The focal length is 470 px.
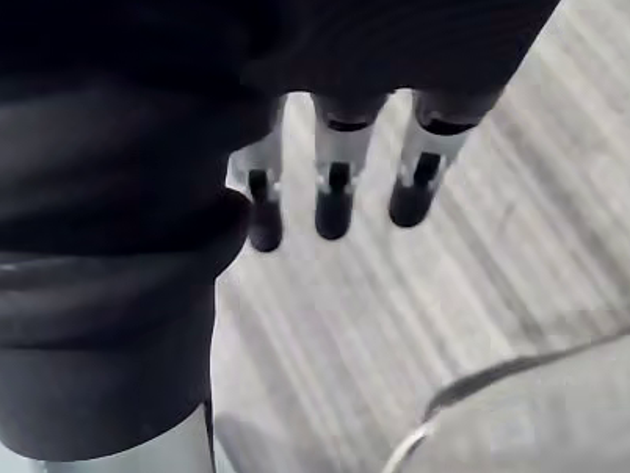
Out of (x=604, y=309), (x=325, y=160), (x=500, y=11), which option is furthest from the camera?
(x=604, y=309)

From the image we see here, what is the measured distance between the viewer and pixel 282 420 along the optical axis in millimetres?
458

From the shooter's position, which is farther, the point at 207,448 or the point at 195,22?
the point at 207,448

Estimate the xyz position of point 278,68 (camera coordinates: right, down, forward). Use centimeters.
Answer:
(-0.5, -2.2, 6.8)

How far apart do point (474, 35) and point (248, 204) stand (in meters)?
0.048

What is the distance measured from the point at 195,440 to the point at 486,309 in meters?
0.358

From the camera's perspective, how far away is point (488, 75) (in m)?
0.097

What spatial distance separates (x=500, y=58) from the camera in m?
0.093

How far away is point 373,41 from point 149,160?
0.141 feet

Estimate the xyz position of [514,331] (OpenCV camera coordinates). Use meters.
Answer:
(0.164, 0.078, 0.377)

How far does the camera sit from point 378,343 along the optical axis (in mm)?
429

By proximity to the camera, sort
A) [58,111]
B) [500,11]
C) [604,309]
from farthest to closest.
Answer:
[604,309] > [500,11] > [58,111]

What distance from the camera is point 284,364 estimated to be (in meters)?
0.472

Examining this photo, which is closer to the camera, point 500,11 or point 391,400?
point 500,11

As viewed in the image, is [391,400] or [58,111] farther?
[391,400]

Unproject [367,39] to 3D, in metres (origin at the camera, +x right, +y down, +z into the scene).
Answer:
(0.008, -0.030, 0.077)

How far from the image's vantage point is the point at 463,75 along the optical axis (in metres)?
0.095

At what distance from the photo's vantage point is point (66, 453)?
65 mm

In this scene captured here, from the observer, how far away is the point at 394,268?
1.445 ft

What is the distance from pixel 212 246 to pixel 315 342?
1.351 ft

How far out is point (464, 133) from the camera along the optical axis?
13.8 cm
